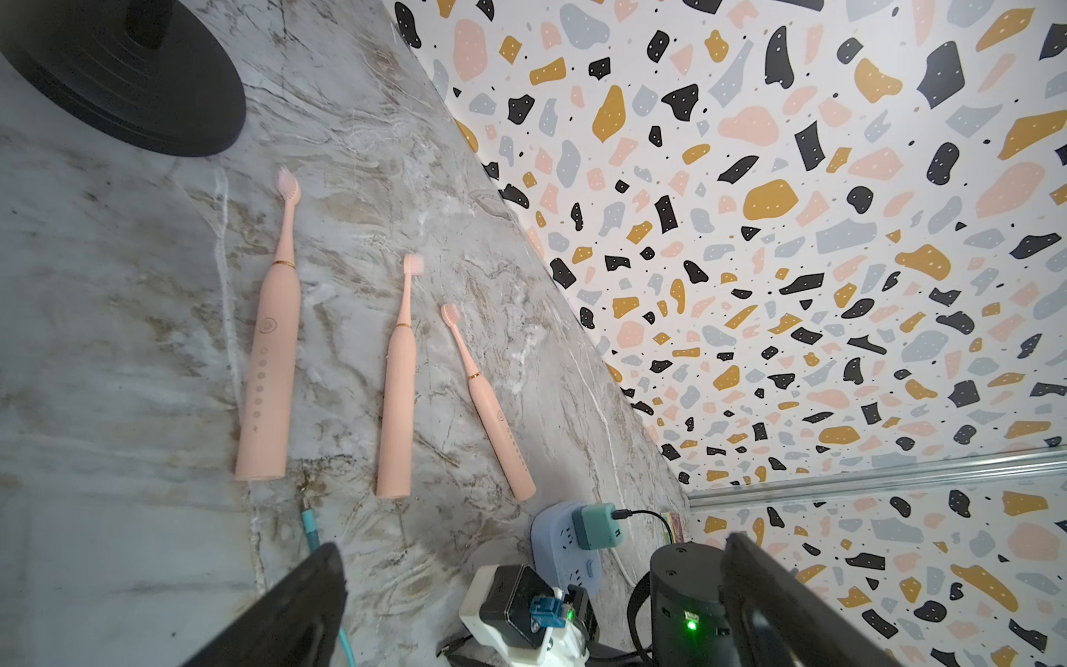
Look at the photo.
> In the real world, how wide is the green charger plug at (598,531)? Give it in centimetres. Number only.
5.1
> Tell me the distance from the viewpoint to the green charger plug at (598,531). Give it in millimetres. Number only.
413
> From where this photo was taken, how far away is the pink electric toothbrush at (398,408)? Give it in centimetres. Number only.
29.9
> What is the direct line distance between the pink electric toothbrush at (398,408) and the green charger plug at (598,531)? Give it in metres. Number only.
0.258
